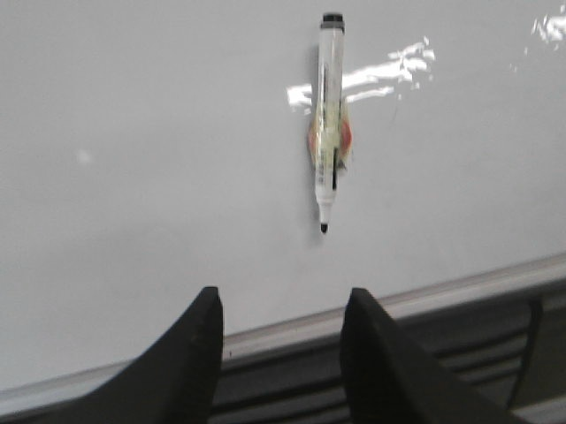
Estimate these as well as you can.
Operator: what depth is the point at (x=296, y=307) at
Robot: Approximately 12.8 inches.
Operator: Measure the straight-line distance from the point at (x=296, y=307) to the point at (x=522, y=193).
Robot: Approximately 7.2 inches.
Operator: For this image, determine the depth of the point at (x=478, y=192).
Robot: Approximately 12.4 inches.
Operator: Which lies at a shorter distance from the camera: the point at (x=515, y=386) or the point at (x=522, y=193)?
Robot: The point at (x=522, y=193).
Operator: Distance, the point at (x=499, y=92) to the point at (x=29, y=376)?
Robot: Approximately 15.5 inches.
Operator: distance from camera to the point at (x=438, y=382)?
Robot: Approximately 2.9 inches.
